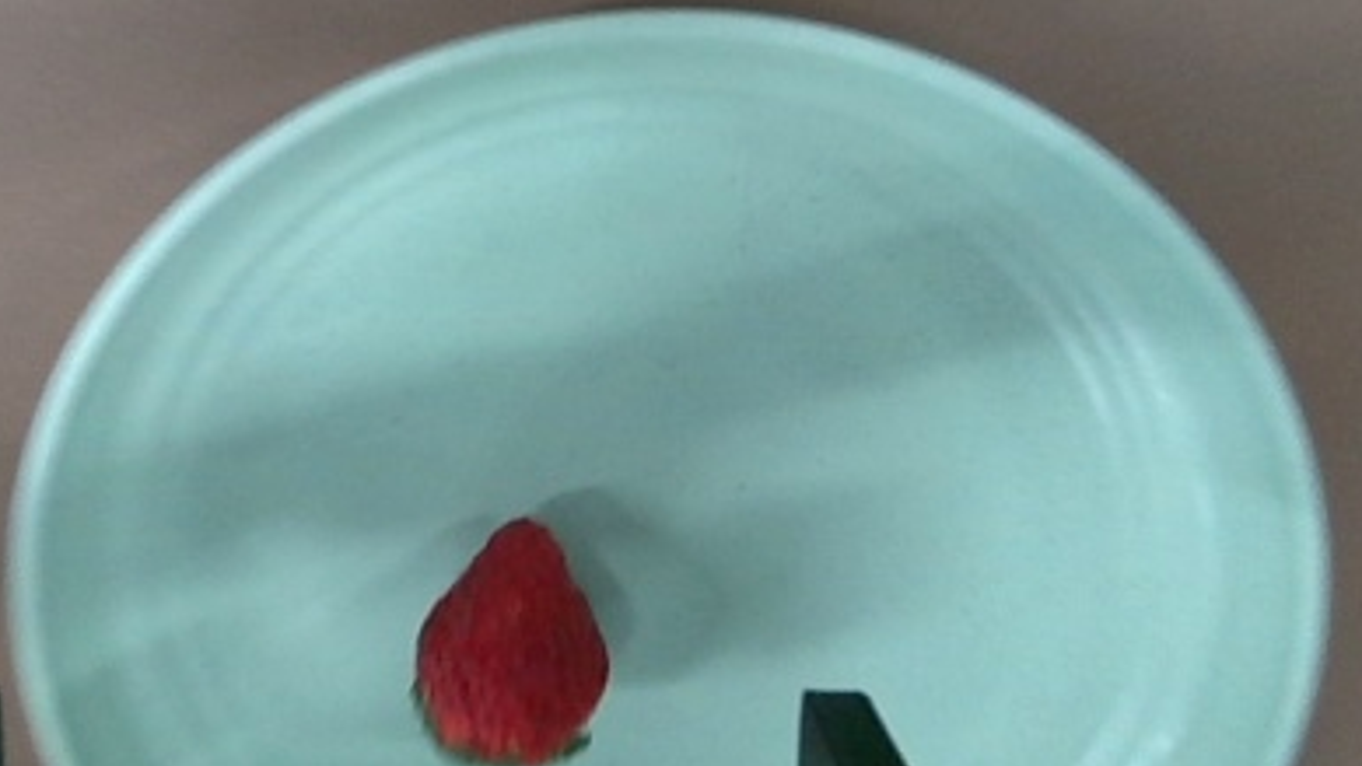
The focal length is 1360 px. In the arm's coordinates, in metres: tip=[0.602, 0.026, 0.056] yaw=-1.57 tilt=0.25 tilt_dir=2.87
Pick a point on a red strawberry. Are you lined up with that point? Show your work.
Red strawberry: pixel (516, 666)
Going straight down, the gripper lands at: (449, 476)
Offset right in the picture ≈ 0.012 m
Offset up in the picture ≈ -0.019 m
Picture right, in the arm's axes = (cos(yaw), sin(yaw)) = (cos(-1.57), sin(-1.57)) = (0.001, -1.000)
Picture up, in the arm's axes = (-sin(yaw), cos(yaw)) = (1.000, 0.001)
Move = offset right × picture right + offset up × picture up = 0.012 × (0.001, -1.000) + (-0.019) × (1.000, 0.001) = (-0.019, -0.012) m
New position = tip + move = (0.602, 0.026) + (-0.019, -0.012) = (0.583, 0.014) m
Length of the move = √((-0.019)² + (-0.012)²) = 0.022 m
Lined up (within 0.02 m)? 0.022 ≥ 0.02, so no
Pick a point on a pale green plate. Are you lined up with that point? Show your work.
Pale green plate: pixel (880, 400)
Going straight down, the gripper lands at: (449, 476)
Offset right in the picture ≈ 0.068 m
Offset up in the picture ≈ 0.014 m
Picture right, in the arm's axes = (cos(yaw), sin(yaw)) = (cos(-1.57), sin(-1.57)) = (0.001, -1.000)
Picture up, in the arm's axes = (-sin(yaw), cos(yaw)) = (1.000, 0.001)
Move = offset right × picture right + offset up × picture up = 0.068 × (0.001, -1.000) + 0.014 × (1.000, 0.001) = (0.014, -0.068) m
New position = tip + move = (0.602, 0.026) + (0.014, -0.068) = (0.616, -0.042) m
Length of the move = √(0.014² + (-0.068)²) = 0.069 m
Lined up (within 0.02 m)? 0.069 ≥ 0.02, so no
